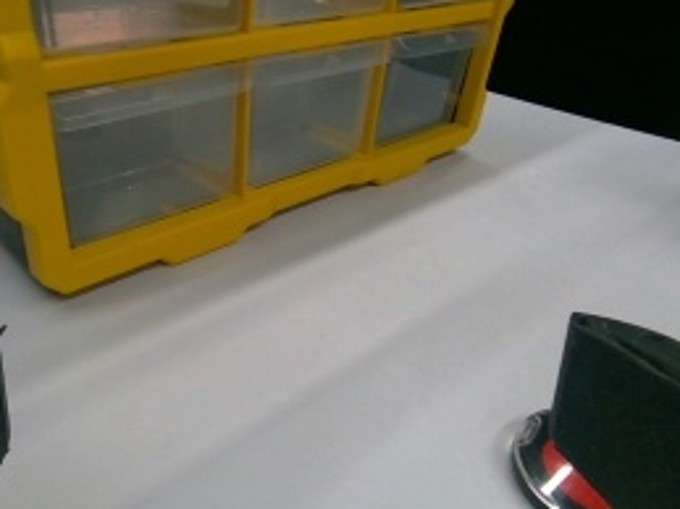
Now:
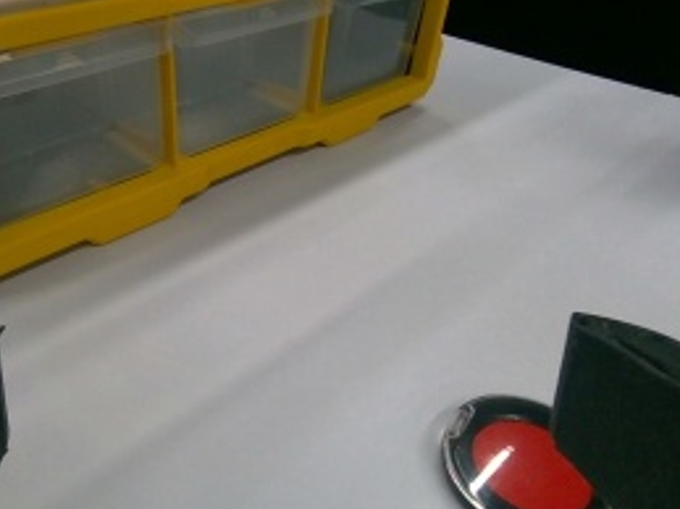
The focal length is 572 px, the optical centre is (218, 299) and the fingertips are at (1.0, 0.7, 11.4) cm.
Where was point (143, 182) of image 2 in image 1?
[213, 209]
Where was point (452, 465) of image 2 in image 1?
[524, 470]
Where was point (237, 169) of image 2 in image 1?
[298, 201]
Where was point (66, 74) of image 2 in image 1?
[160, 106]
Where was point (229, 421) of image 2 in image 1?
[302, 425]
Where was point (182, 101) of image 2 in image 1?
[253, 136]
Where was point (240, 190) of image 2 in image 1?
[298, 221]
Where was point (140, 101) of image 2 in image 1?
[212, 136]
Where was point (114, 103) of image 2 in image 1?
[183, 140]
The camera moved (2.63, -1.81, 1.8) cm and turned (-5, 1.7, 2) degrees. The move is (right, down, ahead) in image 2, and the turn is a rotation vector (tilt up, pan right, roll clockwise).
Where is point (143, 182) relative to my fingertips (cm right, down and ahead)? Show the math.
Same point in image 1: (213, 209)
Lens distortion: small
Corrected for the turn = (213, 209) rotated by (5, -1.7, -2) degrees = (192, 157)
Disparity in x = 192 - 143 = 49 px
Pixels from centre = 192 - 218 = -26 px
Depth = (focal length * move right - pixels from centre * move ahead) / disparity = (572 * 2.63 - (-26) * 1.8) / 49 = (1504.36 - (-46.8)) / 49 = 1551.16 / 49 = 31.7 cm
Right of the camera = (x - centre x) * depth / focal length = (143 - 218) * 31.7 / 572 = -4.2 cm
Down from the camera = (y - centre y) * depth / focal length = (182 - 299) * 31.7 / 572 = -6.5 cm
From the fingertips = (right, down, depth) - fingertips = (-4.2, -6.5, 31.7) - (1.0, 0.7, 11.4) = (-5.2, -7.2, 20.3) cm
If I closed now, would that point be between the fingertips? no
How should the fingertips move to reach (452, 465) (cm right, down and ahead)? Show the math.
Same point in image 1: (524, 470)
Lens distortion: small
Corrected for the turn = (524, 470) rotated by (5, -1.7, -2) degrees = (501, 405)
Disparity in y = 405 - 465 = -60 px
Pixels from centre = 405 - 299 = 106 px
Depth = (focal length * move down - pixels from centre * move ahead) / disparity = (572 * (-1.81) - 106 * 1.8) / (-60) = (-1035.32 - 190.8) / (-60) = -1226.12 / (-60) = 20.4 cm
Right of the camera = (x - centre x) * depth / focal length = (452 - 218) * 20.4 / 572 = 8.3 cm
Down from the camera = (y - centre y) * depth / focal length = (465 - 299) * 20.4 / 572 = 5.9 cm
From the fingertips = (right, down, depth) - fingertips = (8.3, 5.9, 20.4) - (1.0, 0.7, 11.4) = (7.3, 5.2, 9.0) cm
If I closed now, would that point be between the fingertips? no
